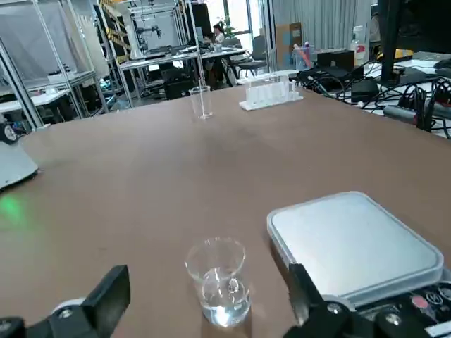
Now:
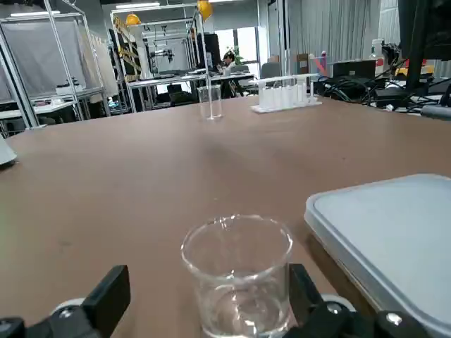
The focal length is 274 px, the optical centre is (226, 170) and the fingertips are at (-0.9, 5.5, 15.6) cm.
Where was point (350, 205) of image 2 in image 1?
[296, 220]
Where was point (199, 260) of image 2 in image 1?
[196, 267]
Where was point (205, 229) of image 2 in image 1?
[198, 250]
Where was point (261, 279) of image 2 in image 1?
[231, 277]
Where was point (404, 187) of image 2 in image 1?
[336, 204]
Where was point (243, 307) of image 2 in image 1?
[224, 290]
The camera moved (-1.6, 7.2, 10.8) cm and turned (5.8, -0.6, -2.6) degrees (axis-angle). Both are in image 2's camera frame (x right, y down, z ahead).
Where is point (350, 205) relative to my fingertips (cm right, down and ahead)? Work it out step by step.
Same point in image 1: (296, 220)
Lens distortion: small
Without the rotation = (296, 220) rotated by (-5.8, 0.6, 2.6) degrees = (298, 253)
Shift in x = 298 - 350 = -52 px
Pixels from centre = 298 - 226 = 72 px
Depth = (focal length × move right - pixels from centre × move ahead) / shift = (274 × (-1.6) - 72 × 10.8) / (-52) = (-438.4 - 777.6) / (-52) = -1216 / (-52) = 23.4 cm
Right of the camera = (x - centre x) × depth / focal length = (350 - 226) × 23.4 / 274 = 10.6 cm
Down from the camera = (y - centre y) × depth / focal length = (205 - 170) × 23.4 / 274 = 3.0 cm
Offset = (right, down, depth) - fingertips = (10.6, 3.0, 23.4) - (-0.9, 5.5, 15.6) = (11.5, -2.5, 7.8) cm
Is that point where the fingertips would close? no
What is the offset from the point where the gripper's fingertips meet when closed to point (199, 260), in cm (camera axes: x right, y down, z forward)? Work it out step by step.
Same point in image 1: (196, 267)
Lens distortion: small
Without the rotation = (196, 267) rotated by (-5.8, 0.6, 2.6) degrees = (193, 298)
Shift in y = 298 - 260 = 38 px
Pixels from centre = 298 - 170 = 128 px
Depth = (focal length × move down - pixels from centre × move ahead) / shift = (274 × 7.2 - 128 × 10.8) / 38 = (1972.8 - 1382.4) / 38 = 590.4 / 38 = 15.5 cm
Right of the camera = (x - centre x) × depth / focal length = (199 - 226) × 15.5 / 274 = -1.5 cm
Down from the camera = (y - centre y) × depth / focal length = (260 - 170) × 15.5 / 274 = 5.1 cm
Offset = (right, down, depth) - fingertips = (-1.5, 5.1, 15.5) - (-0.9, 5.5, 15.6) = (-0.6, -0.4, -0.1) cm
Is that point where the fingertips would close? yes
